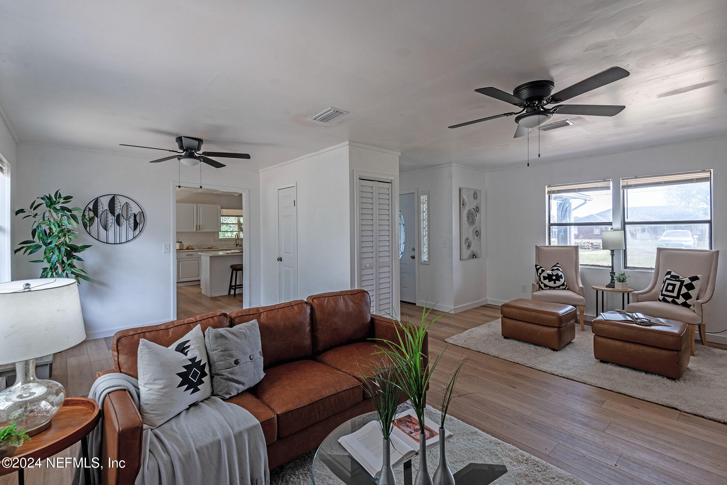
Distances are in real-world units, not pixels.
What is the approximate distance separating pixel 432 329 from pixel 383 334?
2.11 m

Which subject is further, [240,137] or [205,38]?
[240,137]

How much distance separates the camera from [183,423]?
65.2 inches

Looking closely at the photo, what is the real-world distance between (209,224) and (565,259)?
330 inches

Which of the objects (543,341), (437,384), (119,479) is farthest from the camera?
(543,341)

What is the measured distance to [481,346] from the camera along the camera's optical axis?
3.99 meters

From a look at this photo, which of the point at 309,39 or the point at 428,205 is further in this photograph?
the point at 428,205

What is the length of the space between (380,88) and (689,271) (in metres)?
4.20

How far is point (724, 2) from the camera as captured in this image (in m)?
1.65

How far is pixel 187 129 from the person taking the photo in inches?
142

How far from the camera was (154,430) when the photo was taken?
160cm

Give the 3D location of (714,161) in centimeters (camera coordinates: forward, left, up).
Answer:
(412, -413, 95)

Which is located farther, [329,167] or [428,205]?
[428,205]

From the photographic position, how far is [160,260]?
16.5ft

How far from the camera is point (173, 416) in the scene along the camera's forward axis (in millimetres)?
1710

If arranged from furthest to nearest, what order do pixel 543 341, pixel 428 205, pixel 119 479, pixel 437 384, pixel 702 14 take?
pixel 428 205 → pixel 543 341 → pixel 437 384 → pixel 702 14 → pixel 119 479

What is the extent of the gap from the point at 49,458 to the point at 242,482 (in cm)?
147

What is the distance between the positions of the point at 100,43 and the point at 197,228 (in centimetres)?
784

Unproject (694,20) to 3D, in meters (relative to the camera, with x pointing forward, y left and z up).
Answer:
(1.81, -1.71, 1.14)

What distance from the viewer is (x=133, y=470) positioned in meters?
1.40

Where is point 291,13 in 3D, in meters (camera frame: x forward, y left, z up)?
(1.71, 0.35, 1.12)

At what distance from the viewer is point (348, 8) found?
66.3 inches

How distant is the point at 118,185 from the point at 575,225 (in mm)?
6566
